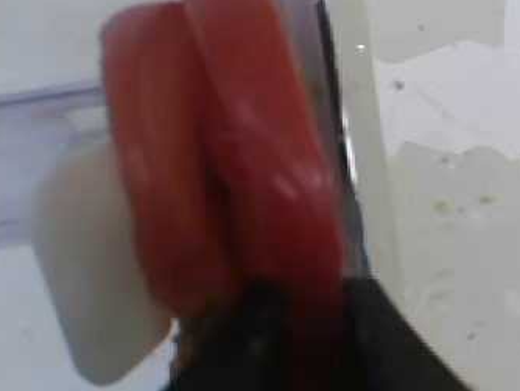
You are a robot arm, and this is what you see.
[request] what is distance of the red tomato slice at pixel (154,75) to the camera
(Unit: centimeters)
[reply] about 11 cm
[request] The red tomato slice at pixel (154,75), length end to end in centimeters?
[reply] about 5 cm
